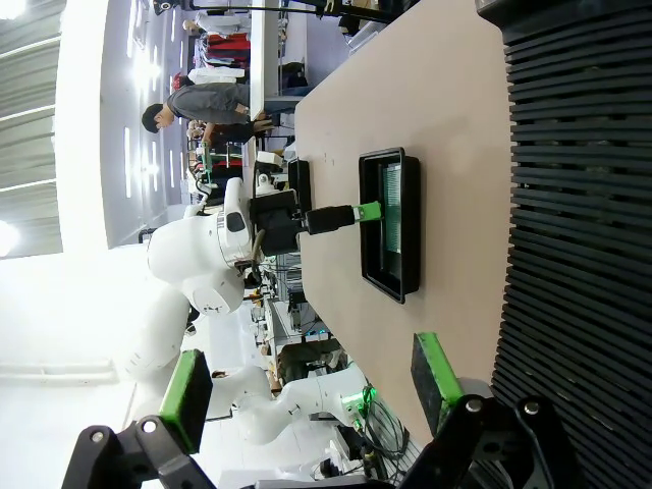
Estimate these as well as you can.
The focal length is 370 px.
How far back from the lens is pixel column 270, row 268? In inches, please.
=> Approx. 105.4 inches.
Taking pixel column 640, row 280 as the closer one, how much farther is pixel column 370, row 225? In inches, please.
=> Approx. 15.6 inches.
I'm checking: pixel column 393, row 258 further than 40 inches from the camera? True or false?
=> False.
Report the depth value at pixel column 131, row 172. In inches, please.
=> Approx. 187.0 inches.
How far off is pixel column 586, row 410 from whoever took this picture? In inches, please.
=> Approx. 7.5 inches.
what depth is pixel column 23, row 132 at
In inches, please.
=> Approx. 126.8 inches.
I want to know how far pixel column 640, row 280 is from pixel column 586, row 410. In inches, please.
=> Approx. 3.9 inches.
